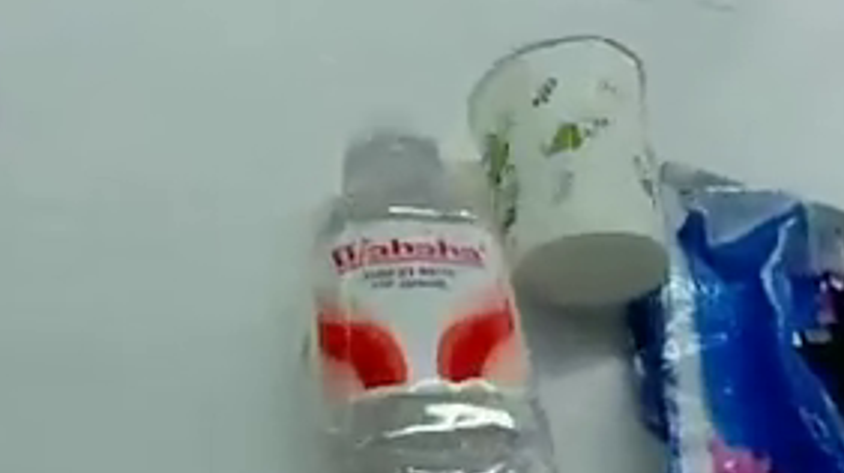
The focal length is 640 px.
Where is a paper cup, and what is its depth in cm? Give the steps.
Position in the image: (555, 112)
Edges: (488, 185), (654, 162)
Size in pixels = √((654 − 488)² + (185 − 162)²) = 168 px
Actual size ≈ 5.6 cm
Distance = focal length × actual size ÷ size in pixels = 640 × 5.6 ÷ 168 = 21.3 cm
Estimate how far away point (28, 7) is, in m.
0.28
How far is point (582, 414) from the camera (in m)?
0.20
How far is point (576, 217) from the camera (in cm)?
18.4
